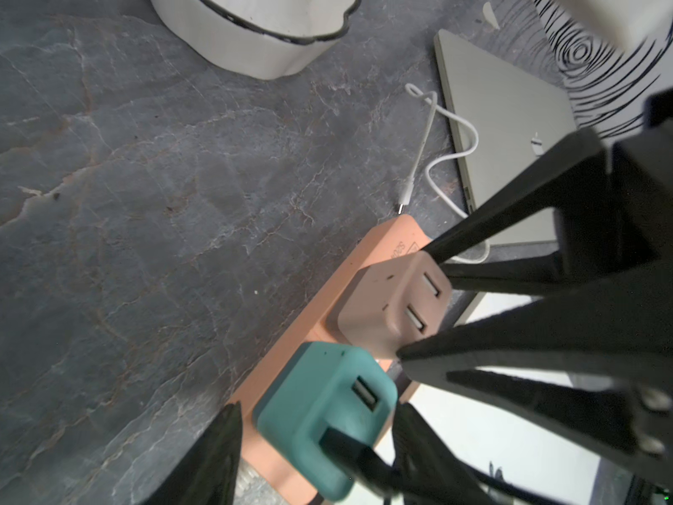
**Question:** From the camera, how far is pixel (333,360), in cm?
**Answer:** 10.0 cm

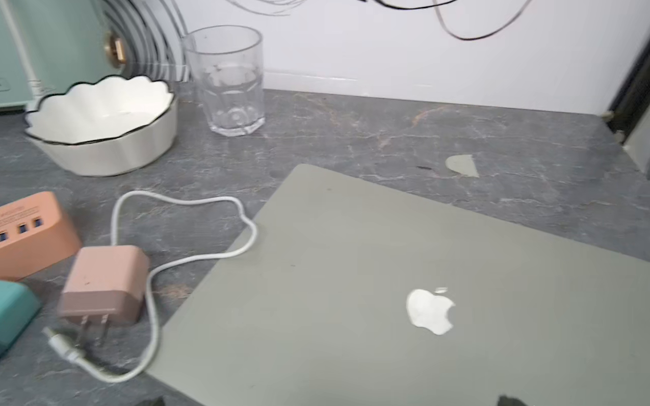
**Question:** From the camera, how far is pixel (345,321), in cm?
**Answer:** 21.9 cm

